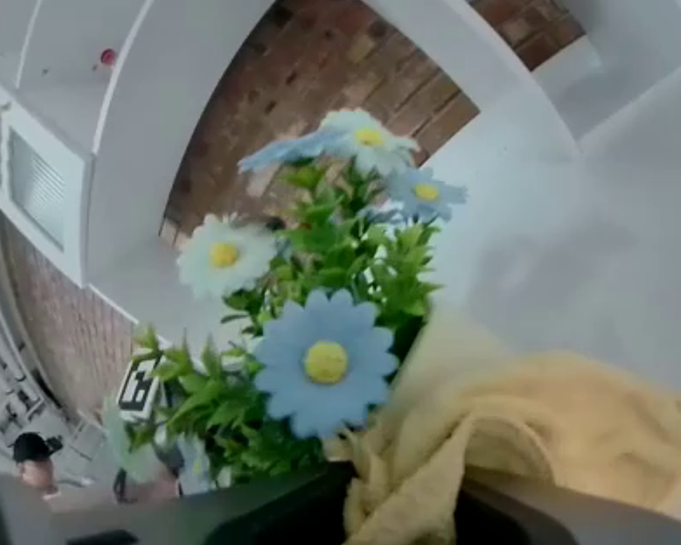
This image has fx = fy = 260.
Relative to the camera, point x=584, y=127 sits at a depth of 8.6 in.
From where the picture was taken, point x=410, y=117 is about 20.4 in away.
Point x=246, y=126 lies at roughly 23.3 in from the camera.
Between point x=568, y=256 and point x=615, y=249, the more distant from the lens is point x=568, y=256.
Measured in 3D, the distance from point x=514, y=284 to point x=436, y=107 is 18.3 in.
Relative to the camera, point x=436, y=107 sits at a depth of 19.5 in.
Going straight from point x=615, y=249 to point x=584, y=127 covers 7.8 in.
